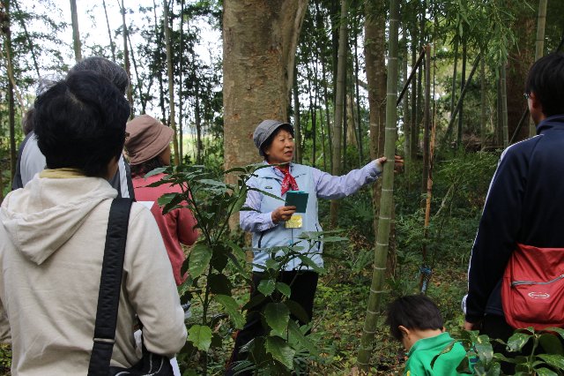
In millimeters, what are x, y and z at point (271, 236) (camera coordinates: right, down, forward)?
(-51, 246, 2574)

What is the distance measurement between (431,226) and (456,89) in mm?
10861

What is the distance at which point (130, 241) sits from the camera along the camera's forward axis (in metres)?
1.13

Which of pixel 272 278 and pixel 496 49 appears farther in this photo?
pixel 496 49

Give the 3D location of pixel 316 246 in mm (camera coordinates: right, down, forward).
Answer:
(173, 291, 2541)

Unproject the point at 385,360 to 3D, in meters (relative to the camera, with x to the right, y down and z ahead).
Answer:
(0.65, 1.08, 3.19)

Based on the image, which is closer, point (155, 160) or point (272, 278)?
point (272, 278)

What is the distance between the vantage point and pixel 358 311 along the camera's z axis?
164 inches

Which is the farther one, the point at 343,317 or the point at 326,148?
the point at 326,148

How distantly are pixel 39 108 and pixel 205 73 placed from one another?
1201cm

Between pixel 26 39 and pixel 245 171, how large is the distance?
9.92 metres

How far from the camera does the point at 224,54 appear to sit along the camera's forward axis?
4.77m

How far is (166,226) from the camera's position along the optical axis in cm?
219

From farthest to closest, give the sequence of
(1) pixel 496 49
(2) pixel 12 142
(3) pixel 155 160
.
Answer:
1. (2) pixel 12 142
2. (1) pixel 496 49
3. (3) pixel 155 160

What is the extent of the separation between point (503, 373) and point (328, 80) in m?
11.3

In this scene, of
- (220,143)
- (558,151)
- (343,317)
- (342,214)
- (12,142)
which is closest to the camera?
(558,151)

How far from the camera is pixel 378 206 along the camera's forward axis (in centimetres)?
420

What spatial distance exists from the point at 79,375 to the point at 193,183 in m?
0.71

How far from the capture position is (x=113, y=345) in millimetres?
1141

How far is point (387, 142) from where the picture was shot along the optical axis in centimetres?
226

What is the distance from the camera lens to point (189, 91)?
42.2 feet

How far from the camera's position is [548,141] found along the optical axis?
1.60 metres

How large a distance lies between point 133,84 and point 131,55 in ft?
2.36
